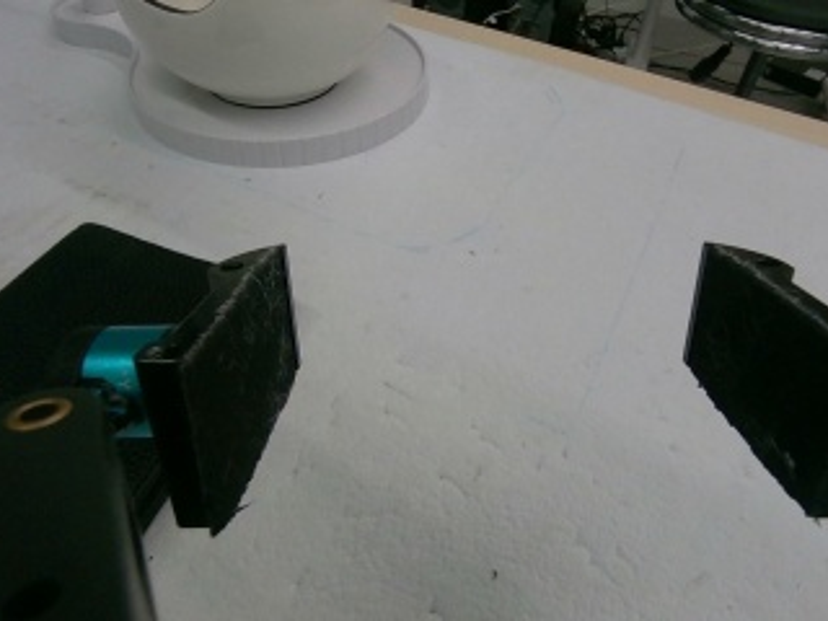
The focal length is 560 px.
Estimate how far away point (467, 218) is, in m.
0.262
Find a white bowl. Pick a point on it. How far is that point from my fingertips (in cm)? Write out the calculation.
Where the fingertips would meet: pixel (491, 342), depth ≈ 11.2 cm
White bowl: pixel (262, 50), depth ≈ 24.6 cm
Ahead = object depth − fingertip depth = 24.6 − 11.2 = 13.4 cm
Right of the fingertips ≈ -9.0 cm
Down from the fingertips ≈ -12.0 cm
Total distance = √(ahead² + right² + down²) = √(13.4² + (-9.0)² + (-12.0)²) = 20.1 cm
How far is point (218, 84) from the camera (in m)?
0.267
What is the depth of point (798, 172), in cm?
30.2
